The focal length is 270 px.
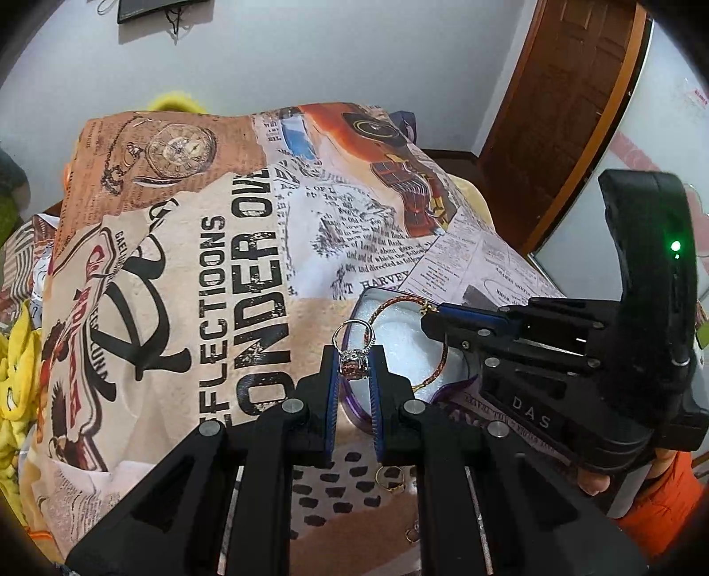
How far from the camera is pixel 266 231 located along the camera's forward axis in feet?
0.770

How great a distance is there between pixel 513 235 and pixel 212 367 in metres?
1.673

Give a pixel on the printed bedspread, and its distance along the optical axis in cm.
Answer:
(199, 247), 20.6 cm

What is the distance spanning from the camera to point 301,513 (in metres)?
0.110

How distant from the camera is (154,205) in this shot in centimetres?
28.1

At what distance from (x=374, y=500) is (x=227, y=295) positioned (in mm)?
178

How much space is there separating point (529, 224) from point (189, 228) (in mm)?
1906

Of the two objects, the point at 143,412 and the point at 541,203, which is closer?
the point at 143,412

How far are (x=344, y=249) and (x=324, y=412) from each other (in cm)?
17.2

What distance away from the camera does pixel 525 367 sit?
96 mm

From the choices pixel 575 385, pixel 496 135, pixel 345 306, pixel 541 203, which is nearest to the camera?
pixel 575 385

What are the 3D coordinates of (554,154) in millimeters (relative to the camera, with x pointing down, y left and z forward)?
(-836, -1268, 1245)

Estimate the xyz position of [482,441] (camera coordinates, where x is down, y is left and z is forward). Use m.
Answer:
(0.044, -0.036, 0.062)

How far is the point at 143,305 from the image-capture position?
160 mm

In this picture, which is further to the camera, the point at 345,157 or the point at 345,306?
the point at 345,157

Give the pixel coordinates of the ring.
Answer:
[354, 365]

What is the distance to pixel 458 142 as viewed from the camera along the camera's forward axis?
69.81 inches

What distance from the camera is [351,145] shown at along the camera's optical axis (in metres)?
0.495

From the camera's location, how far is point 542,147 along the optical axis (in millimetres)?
1309

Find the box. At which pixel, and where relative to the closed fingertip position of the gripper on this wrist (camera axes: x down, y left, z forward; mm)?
(354, 401), offset (32, 0, 17)
